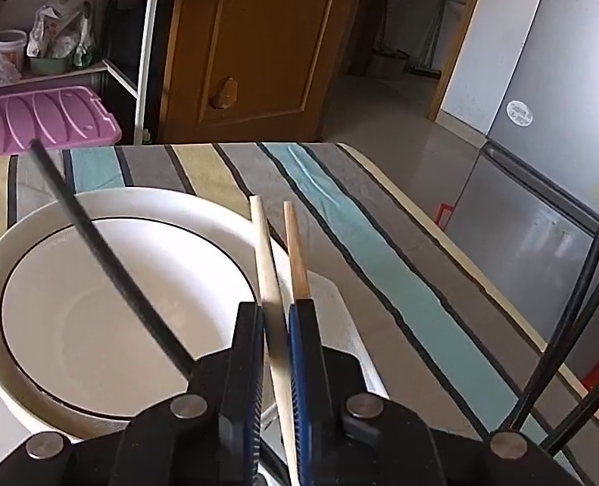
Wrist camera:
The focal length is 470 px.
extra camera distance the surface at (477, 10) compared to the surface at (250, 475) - 232.2 cm
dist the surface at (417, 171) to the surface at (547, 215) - 142.4 cm
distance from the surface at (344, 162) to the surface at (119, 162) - 24.4 cm
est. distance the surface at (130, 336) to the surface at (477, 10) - 285.2 cm
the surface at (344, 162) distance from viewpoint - 51.1 cm
